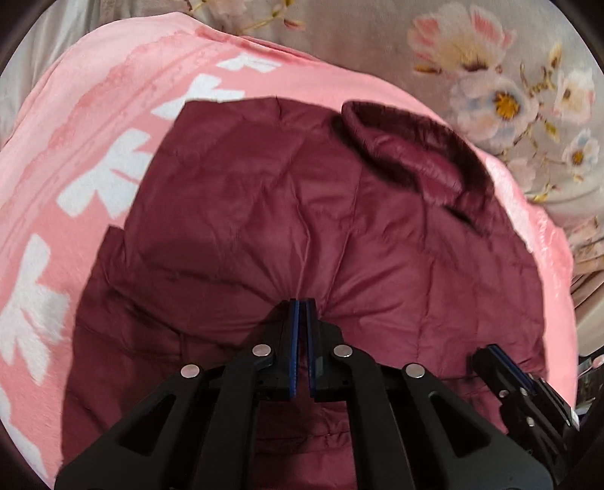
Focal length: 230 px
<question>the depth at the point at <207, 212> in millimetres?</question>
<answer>141 millimeters</answer>
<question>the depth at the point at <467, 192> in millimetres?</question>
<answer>253 millimeters</answer>
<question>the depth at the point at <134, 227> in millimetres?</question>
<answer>122 millimeters</answer>
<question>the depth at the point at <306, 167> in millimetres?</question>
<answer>179 millimeters</answer>
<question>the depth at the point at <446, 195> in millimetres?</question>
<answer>246 millimeters</answer>
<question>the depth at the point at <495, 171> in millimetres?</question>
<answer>380 millimeters</answer>
